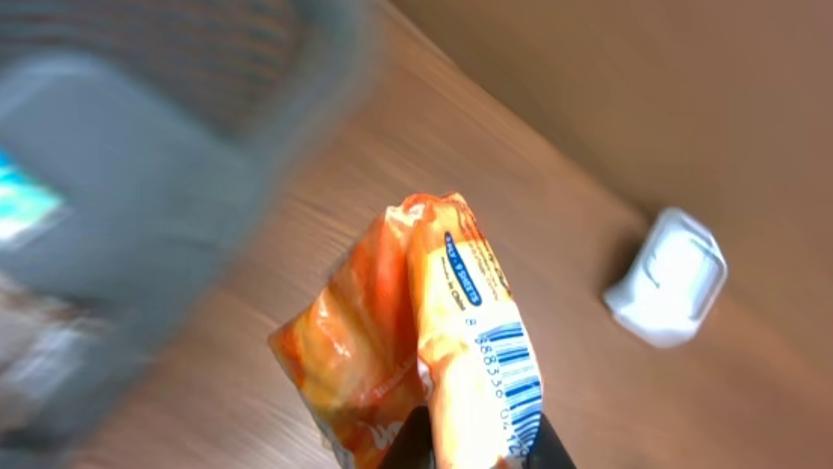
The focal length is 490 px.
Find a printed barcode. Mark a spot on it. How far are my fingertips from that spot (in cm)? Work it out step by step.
Where the fingertips would meet: at (473, 435), depth ≈ 9.5 cm
Printed barcode: at (522, 388), depth ≈ 8.0 cm
Forward = object depth - fingertip depth = 8.0 - 9.5 = -1.5 cm
Right of the fingertips ≈ 0.8 cm
Down from the fingertips ≈ -1.3 cm
Total distance = √(forward² + right² + down²) = √((-1.5)² + 0.8² + (-1.3)²) = 2.1 cm
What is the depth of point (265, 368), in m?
0.453
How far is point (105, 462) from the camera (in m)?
0.391
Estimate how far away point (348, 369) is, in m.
0.111
